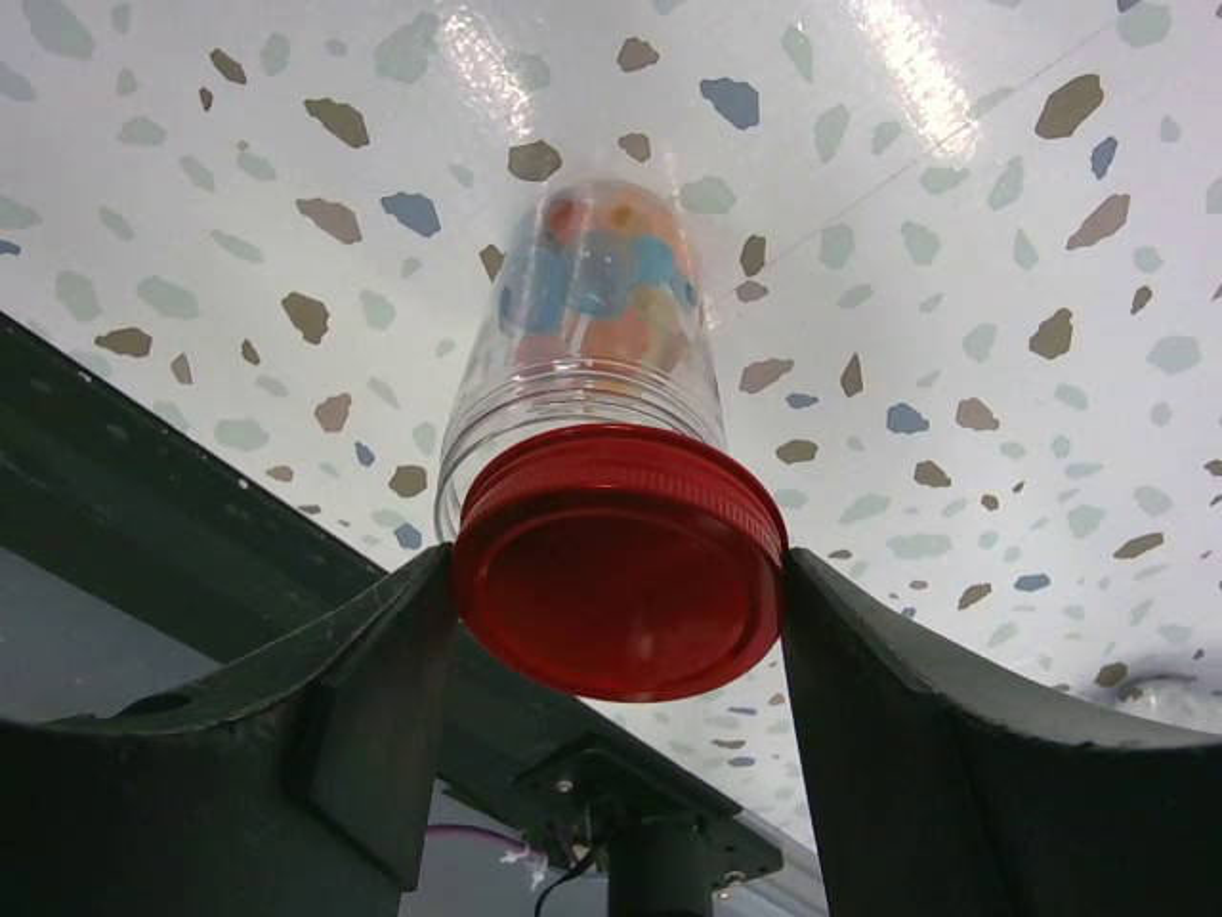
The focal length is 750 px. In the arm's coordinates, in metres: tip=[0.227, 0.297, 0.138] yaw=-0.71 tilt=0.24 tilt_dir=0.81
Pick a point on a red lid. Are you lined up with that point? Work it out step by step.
Red lid: pixel (621, 549)
Going straight down, the gripper lands at: (619, 560)
Gap right in the picture ≈ 0.001 m
Gap up in the picture ≈ 0.007 m
Picture right, in the arm's axes = (cos(yaw), sin(yaw)) = (cos(-0.71), sin(-0.71)) = (0.758, -0.652)
Picture up, in the arm's axes = (-sin(yaw), cos(yaw)) = (0.652, 0.758)
Move = gap right * picture right + gap up * picture up = 0.001 * (0.758, -0.652) + 0.007 * (0.652, 0.758) = (0.005, 0.005) m
Goal = tip + move = (0.227, 0.297) + (0.005, 0.005) = (0.232, 0.302) m
Length of the move = sqrt(0.005^2 + 0.005^2) = 0.007 m
Lined up (within 0.02 m)? 0.007 < 0.02, so yes
